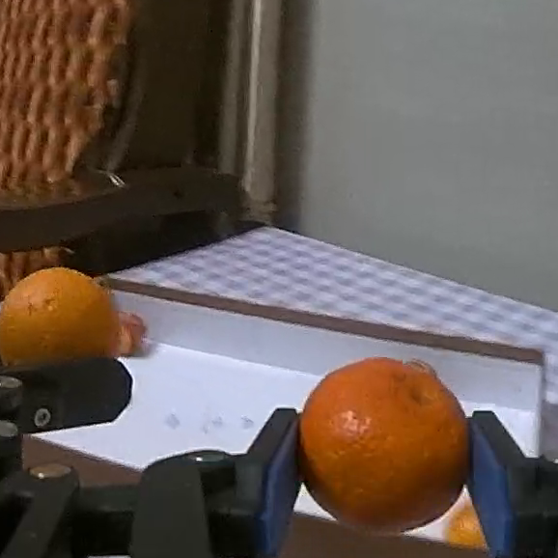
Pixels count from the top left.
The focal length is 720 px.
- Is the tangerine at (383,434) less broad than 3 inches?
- Yes.
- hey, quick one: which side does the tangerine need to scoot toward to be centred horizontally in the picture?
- Left.
